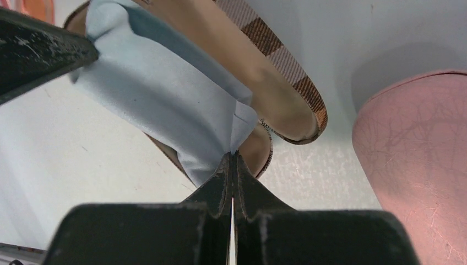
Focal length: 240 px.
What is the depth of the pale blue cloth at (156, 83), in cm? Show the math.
Real span ≈ 11.1 cm
Edges: (86, 26), (237, 149)
Span in pixels = √((237 - 86)² + (149 - 26)²) = 195 px
Depth = focal length × real span / span in pixels = 240 × 11.1 / 195 = 13.7 cm
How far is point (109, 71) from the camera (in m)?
0.137
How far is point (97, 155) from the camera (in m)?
0.256
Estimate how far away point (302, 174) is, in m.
0.170
